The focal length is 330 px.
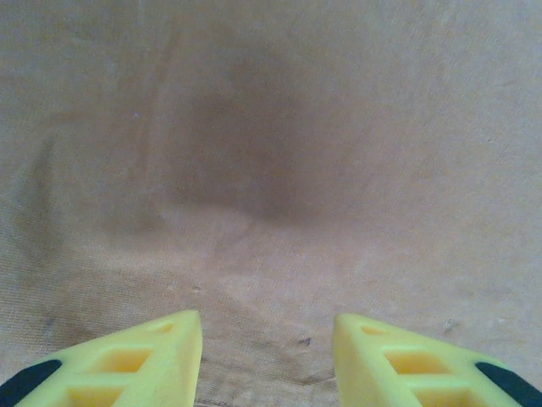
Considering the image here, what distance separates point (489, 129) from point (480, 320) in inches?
3.58

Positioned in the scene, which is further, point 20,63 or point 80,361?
point 20,63

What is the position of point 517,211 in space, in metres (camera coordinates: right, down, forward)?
(0.119, 0.002, 0.155)

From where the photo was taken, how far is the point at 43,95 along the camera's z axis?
4.95 inches

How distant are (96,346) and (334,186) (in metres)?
0.105

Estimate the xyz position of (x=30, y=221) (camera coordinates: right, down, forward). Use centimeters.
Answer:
(-9.3, 0.6, 13.1)

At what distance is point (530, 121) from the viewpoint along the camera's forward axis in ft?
0.494

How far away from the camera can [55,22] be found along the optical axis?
0.404 ft

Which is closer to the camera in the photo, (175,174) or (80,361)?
(80,361)

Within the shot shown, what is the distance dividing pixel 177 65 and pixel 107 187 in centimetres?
5.6

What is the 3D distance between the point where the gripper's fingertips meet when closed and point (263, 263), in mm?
51

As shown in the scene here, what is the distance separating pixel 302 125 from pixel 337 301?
0.258ft

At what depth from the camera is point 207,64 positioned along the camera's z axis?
0.131 meters

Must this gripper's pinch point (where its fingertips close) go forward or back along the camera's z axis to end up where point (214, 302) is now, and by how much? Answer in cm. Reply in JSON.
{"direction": "forward", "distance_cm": 4.9}

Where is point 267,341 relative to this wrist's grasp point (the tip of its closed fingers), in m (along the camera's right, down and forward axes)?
(0.000, 0.026, 0.054)

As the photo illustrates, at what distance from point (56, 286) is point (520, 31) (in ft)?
0.740

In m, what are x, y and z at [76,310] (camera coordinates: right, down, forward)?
(-0.078, 0.043, 0.136)

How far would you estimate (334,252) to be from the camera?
147 mm

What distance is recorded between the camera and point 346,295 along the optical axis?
0.150 m

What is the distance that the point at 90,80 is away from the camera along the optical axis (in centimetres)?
12.7

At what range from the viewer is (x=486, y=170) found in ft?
0.496

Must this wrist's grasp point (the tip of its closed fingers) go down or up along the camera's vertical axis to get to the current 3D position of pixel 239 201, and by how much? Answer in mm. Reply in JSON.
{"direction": "up", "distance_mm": 36}

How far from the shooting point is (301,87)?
0.449 ft

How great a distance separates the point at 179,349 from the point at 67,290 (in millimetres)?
88
